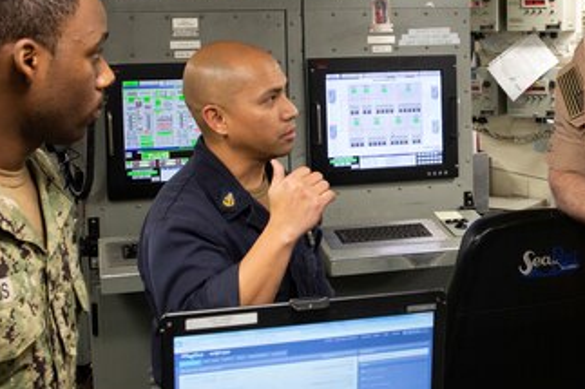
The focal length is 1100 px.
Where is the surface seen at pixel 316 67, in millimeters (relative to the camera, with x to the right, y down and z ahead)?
(93, -502, 4337)

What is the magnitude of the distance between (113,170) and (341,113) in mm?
917

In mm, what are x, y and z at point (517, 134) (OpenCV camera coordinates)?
(1688, -449, 8147)

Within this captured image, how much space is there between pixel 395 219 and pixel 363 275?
308 mm

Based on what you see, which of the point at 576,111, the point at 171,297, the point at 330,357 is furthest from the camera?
the point at 576,111

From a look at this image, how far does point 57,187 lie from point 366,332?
635mm

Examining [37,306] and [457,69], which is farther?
[457,69]

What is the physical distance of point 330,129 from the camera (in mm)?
4375

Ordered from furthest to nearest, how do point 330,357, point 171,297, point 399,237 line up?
point 399,237
point 171,297
point 330,357

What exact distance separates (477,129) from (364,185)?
4.04 meters

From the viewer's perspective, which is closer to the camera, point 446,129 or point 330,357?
point 330,357

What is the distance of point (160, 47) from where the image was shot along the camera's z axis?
13.9 feet

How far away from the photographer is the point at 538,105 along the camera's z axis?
7562 mm

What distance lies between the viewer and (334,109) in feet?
14.3

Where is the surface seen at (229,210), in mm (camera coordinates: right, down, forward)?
(-129, 33, 2264)

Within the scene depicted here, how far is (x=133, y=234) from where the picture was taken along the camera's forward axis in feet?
14.0

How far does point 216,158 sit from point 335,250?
5.57 feet

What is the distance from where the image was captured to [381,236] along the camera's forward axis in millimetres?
4192

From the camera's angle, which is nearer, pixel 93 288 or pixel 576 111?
pixel 576 111

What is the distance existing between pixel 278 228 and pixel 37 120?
1.77 feet

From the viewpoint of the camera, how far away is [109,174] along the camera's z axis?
4.21 meters

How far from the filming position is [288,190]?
2172mm

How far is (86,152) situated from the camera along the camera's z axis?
421 cm
